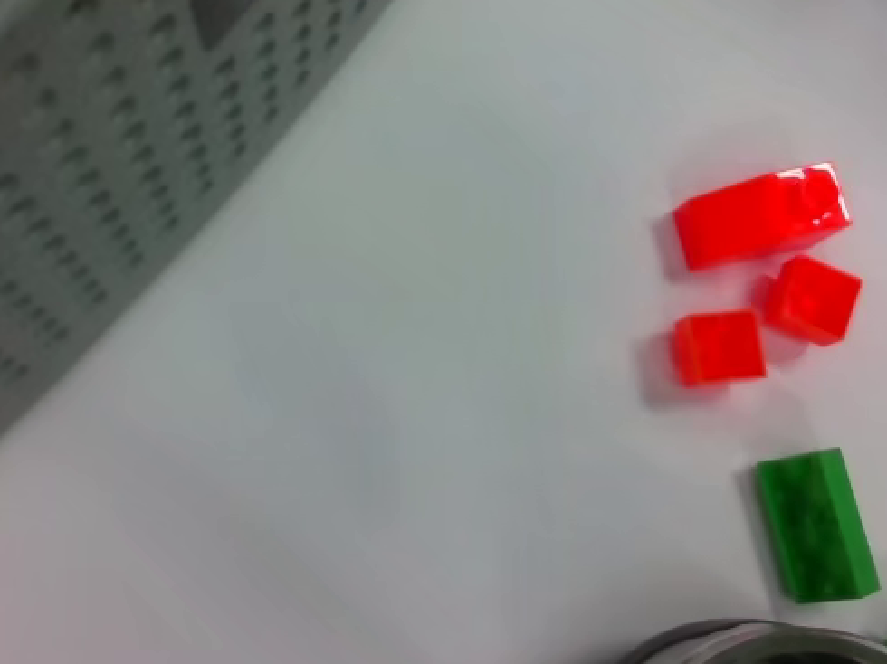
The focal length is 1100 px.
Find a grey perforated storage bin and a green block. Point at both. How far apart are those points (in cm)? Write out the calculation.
Grey perforated storage bin: at (17, 136), depth ≈ 13.9 cm
Green block: at (822, 552), depth ≈ 24.0 cm
Difference across the image ≈ 16.4 cm
Depth difference = 24.0 - 13.9 = 10.1 cm
Distance = √(difference across the image² + depth difference²) = √(16.4² + 10.1²) = 19.3 cm
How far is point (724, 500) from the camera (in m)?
0.251
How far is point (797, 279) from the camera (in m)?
0.253
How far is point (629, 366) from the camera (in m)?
0.257
